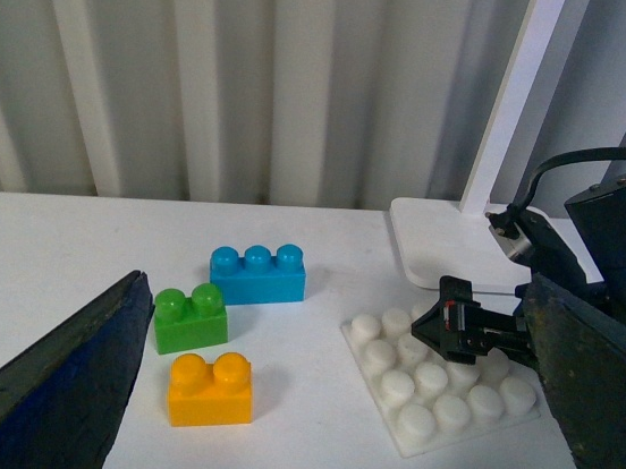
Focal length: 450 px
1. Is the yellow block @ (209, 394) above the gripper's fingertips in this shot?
No.
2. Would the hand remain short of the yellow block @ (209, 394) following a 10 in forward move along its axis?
No.
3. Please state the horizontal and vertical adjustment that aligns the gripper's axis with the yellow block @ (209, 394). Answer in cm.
7 cm left, 23 cm down.
